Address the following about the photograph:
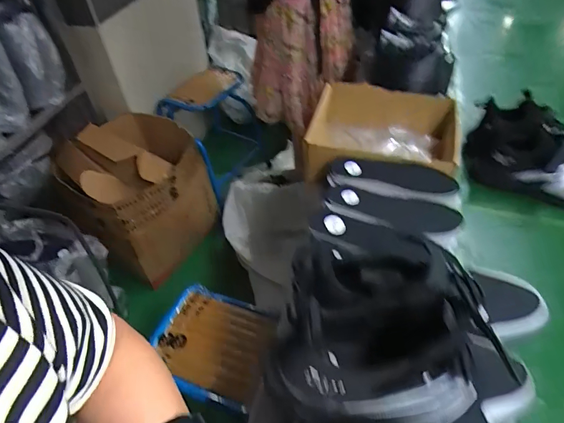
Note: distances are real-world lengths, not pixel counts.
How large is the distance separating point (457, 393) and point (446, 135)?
56.0 centimetres

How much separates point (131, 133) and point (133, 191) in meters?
0.303

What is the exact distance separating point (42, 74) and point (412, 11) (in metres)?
1.049

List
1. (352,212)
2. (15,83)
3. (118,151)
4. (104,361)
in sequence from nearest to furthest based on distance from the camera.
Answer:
(104,361) < (352,212) < (15,83) < (118,151)

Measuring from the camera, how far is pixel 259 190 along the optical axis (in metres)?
1.423

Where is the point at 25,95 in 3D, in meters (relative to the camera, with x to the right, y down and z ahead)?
(-0.737, -0.334, 1.104)

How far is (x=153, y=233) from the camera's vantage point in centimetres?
121.6

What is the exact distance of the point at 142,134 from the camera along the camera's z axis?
53.34 inches

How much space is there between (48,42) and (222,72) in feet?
1.982

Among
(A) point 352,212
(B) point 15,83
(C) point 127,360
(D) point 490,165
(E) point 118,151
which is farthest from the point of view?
(E) point 118,151

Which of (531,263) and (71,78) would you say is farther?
(71,78)

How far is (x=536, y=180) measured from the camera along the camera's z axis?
0.710 meters

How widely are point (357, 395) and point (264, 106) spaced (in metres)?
1.098

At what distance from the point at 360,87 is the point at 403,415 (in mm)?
594

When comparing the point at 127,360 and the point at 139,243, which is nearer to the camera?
the point at 127,360

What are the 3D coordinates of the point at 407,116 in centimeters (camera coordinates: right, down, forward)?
(25.0, -18.9, 76.8)

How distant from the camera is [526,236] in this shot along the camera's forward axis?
26.02 inches

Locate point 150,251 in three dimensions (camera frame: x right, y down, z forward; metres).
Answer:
(-0.428, 0.129, 1.254)

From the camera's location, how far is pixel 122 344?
33.6 centimetres

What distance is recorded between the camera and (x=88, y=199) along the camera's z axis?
1.125 metres

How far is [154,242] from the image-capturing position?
1.239 m

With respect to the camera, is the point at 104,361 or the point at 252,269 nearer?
the point at 104,361

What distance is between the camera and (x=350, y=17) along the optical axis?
1.255 metres
